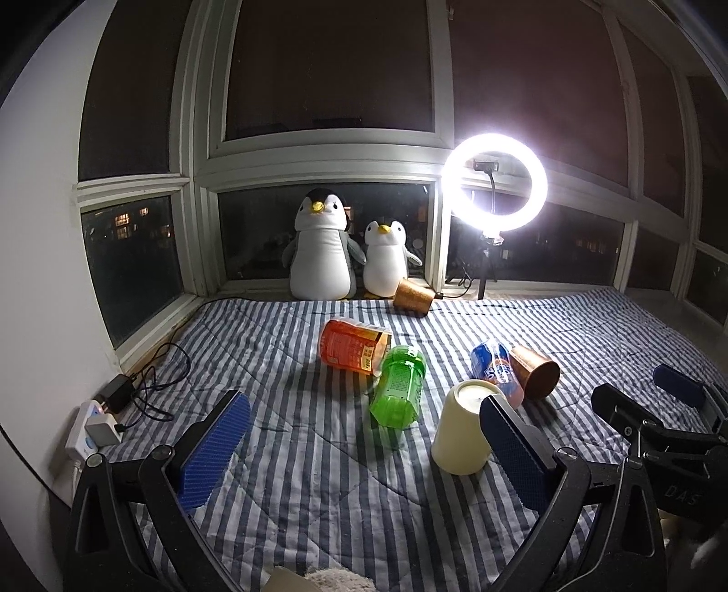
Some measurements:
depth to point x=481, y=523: 0.213 meters.
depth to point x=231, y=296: 0.780 meters.
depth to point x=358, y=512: 0.239 meters.
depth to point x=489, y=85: 0.572 meters.
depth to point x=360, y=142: 0.642 meters.
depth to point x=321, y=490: 0.262 meters.
